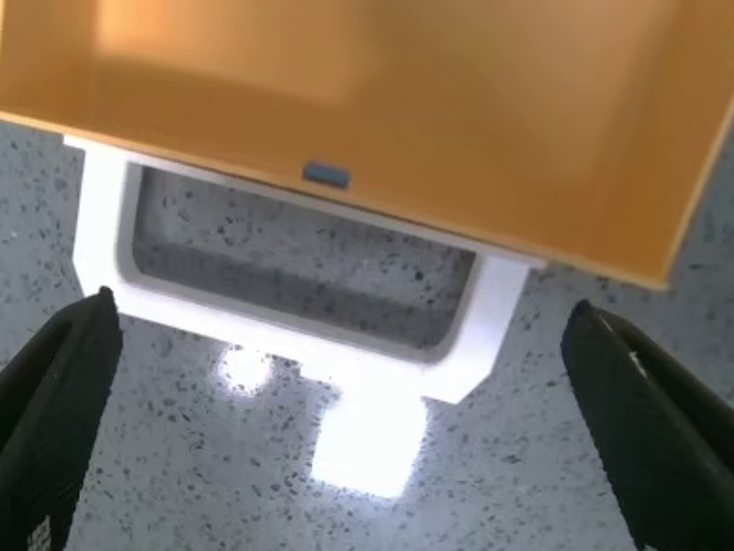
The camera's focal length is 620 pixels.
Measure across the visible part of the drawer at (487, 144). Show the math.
Actual span ≈ 18.2 cm
Endpoints: (72, 144), (721, 144)
Span in the image = 721 − 72 = 649 px
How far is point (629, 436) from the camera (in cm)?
10.3
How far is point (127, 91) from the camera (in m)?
0.225
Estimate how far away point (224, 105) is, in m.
0.223
